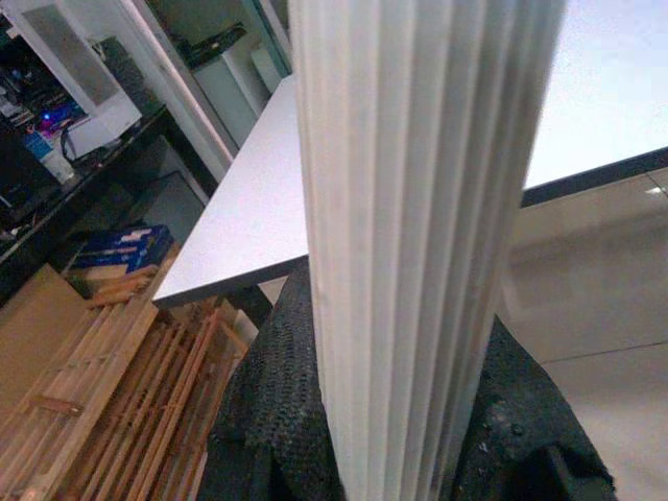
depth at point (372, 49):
2 inches
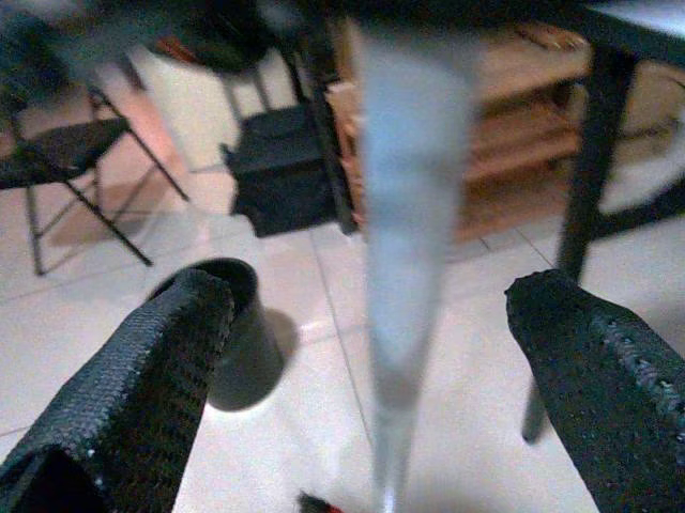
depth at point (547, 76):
34 inches
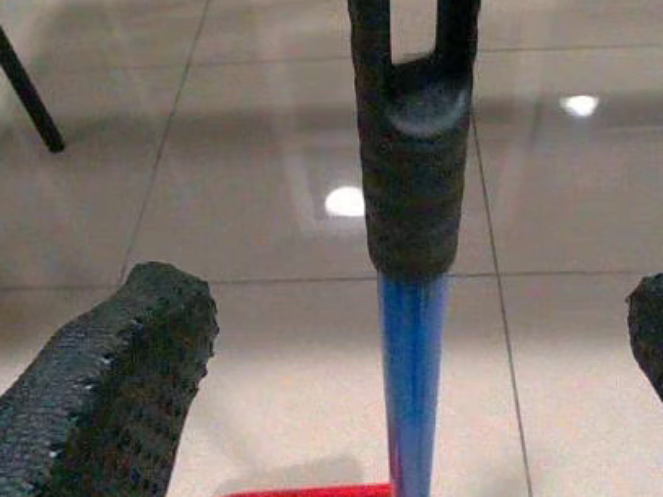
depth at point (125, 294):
3 inches
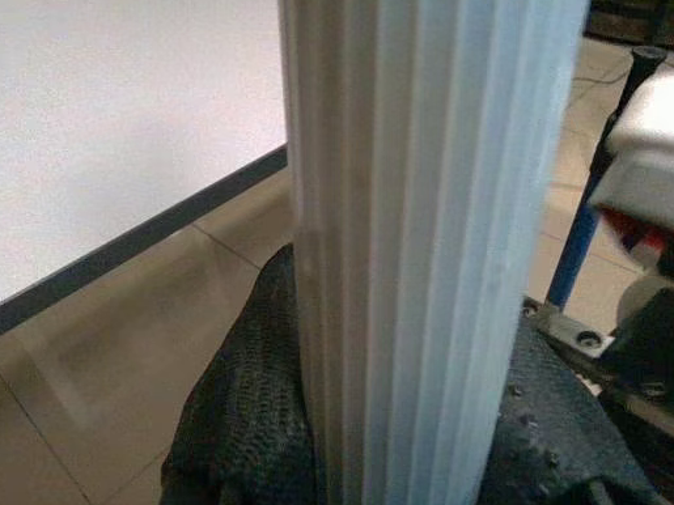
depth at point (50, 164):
12 inches
